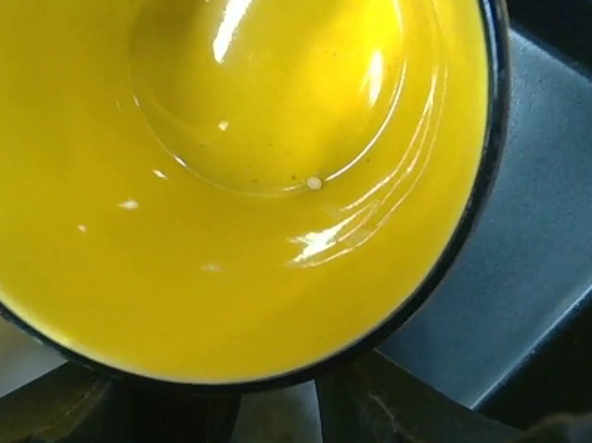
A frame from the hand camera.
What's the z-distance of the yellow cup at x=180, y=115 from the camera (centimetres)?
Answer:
The depth is 12.6 centimetres.
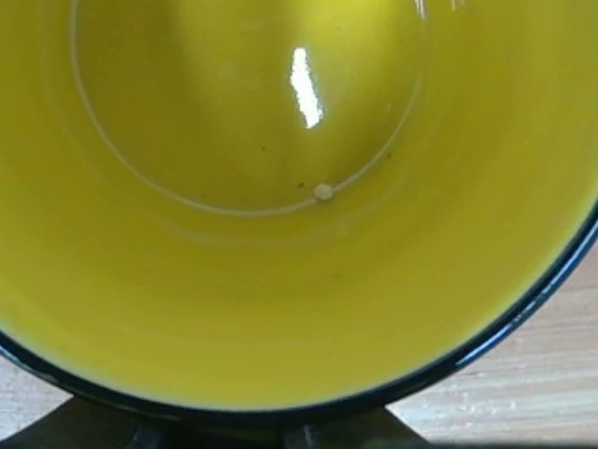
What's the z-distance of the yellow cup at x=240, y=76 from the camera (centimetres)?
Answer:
The depth is 14.4 centimetres.
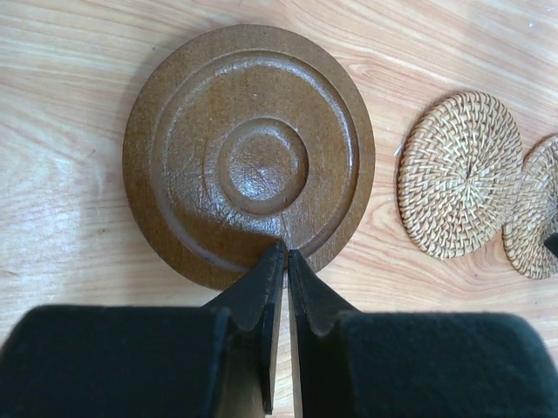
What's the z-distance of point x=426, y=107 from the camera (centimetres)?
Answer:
The depth is 18.4 centimetres.
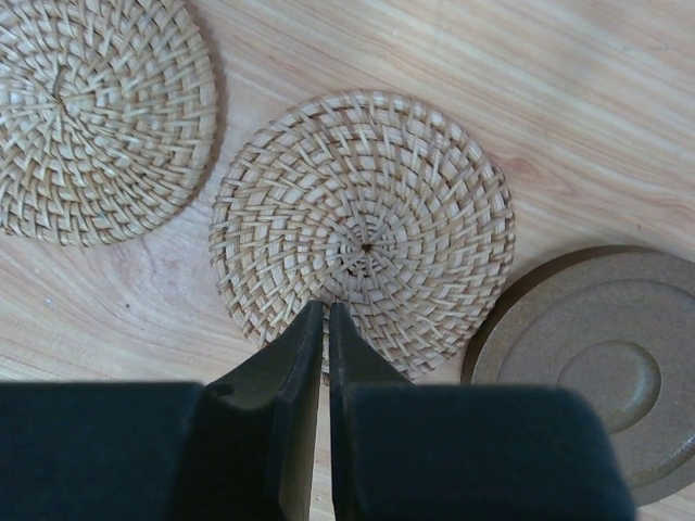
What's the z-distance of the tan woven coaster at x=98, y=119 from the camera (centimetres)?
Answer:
The depth is 13.9 centimetres.
